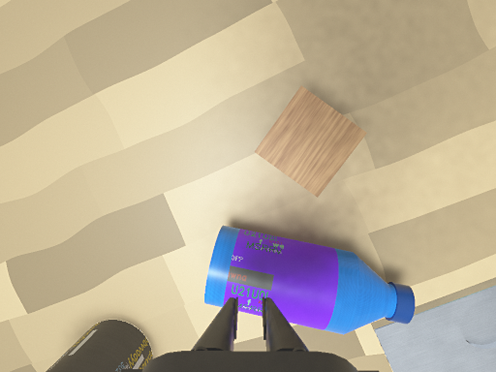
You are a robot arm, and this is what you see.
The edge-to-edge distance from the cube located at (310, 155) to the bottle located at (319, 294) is 42 millimeters.
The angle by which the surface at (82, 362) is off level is 90 degrees.
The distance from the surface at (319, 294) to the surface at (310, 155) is 99 millimeters.
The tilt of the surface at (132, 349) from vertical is 0 degrees.
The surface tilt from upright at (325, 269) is 45 degrees.
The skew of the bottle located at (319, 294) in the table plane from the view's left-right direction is 11 degrees.
